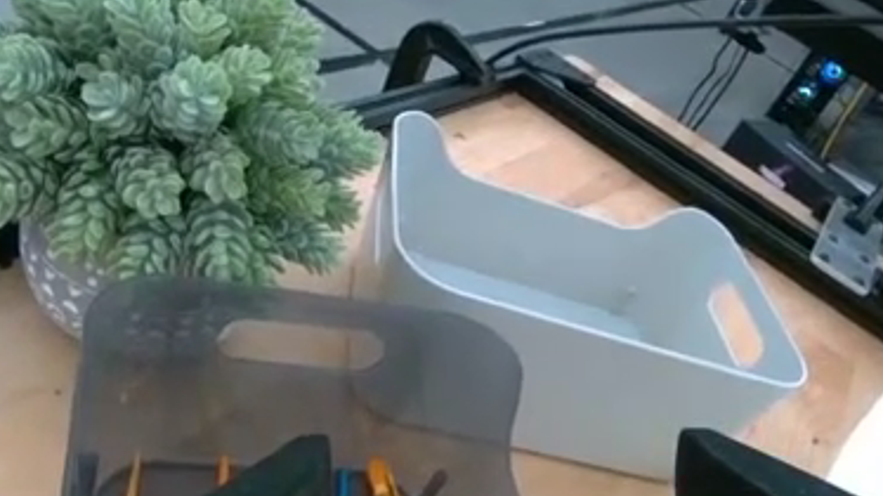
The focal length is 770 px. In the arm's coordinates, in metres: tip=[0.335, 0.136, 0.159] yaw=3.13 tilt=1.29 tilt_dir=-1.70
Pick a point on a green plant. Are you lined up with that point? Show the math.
Green plant: pixel (152, 88)
Spot straight below the gripper: below the picture
Error right in the picture ≈ -0.086 m
Error up in the picture ≈ 0.147 m
Picture right, in the arm's axes = (cos(yaw), sin(yaw)) = (cos(3.13), sin(3.13)) = (-1.000, 0.012)
Picture up, in the arm's axes = (-sin(yaw), cos(yaw)) = (-0.012, -1.000)
Move = error right * picture right + error up * picture up = -0.086 * (-1.000, 0.012) + 0.147 * (-0.012, -1.000) = (0.084, -0.148) m
Target = tip + move = (0.335, 0.136) + (0.084, -0.148) = (0.419, -0.012) m
Distance to move = sqrt(0.084^2 + (-0.148)^2) = 0.170 m
Lined up (within 0.02 m)? 0.170 >= 0.02, so no
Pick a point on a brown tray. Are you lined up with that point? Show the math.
Brown tray: pixel (293, 395)
Spot straight below the gripper: below the picture
Error right in the picture ≈ -0.014 m
Error up in the picture ≈ 0.128 m
Picture right, in the arm's axes = (cos(yaw), sin(yaw)) = (cos(3.13), sin(3.13)) = (-1.000, 0.012)
Picture up, in the arm's axes = (-sin(yaw), cos(yaw)) = (-0.012, -1.000)
Move = error right * picture right + error up * picture up = -0.014 * (-1.000, 0.012) + 0.128 * (-0.012, -1.000) = (0.012, -0.128) m
Target = tip + move = (0.335, 0.136) + (0.012, -0.128) = (0.347, 0.008) m
Distance to move = sqrt(0.012^2 + (-0.128)^2) = 0.129 m
Lined up (within 0.02 m)? 0.129 >= 0.02, so no
